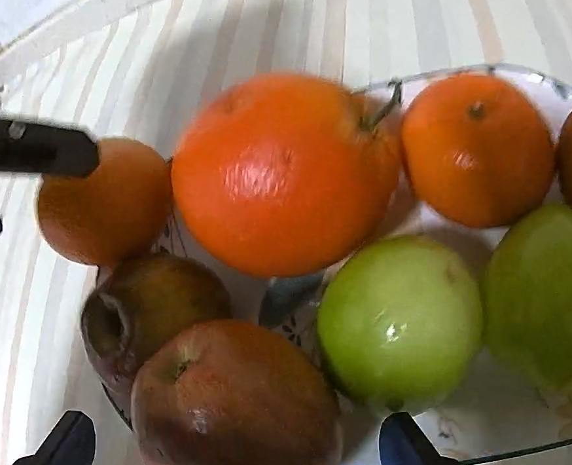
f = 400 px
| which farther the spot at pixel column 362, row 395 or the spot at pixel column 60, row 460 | spot at pixel column 362, row 395 |
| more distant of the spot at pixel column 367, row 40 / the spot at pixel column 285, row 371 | spot at pixel column 367, row 40 |
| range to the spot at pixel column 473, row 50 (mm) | 197 |
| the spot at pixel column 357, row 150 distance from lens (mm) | 121 |
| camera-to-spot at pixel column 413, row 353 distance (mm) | 108 |
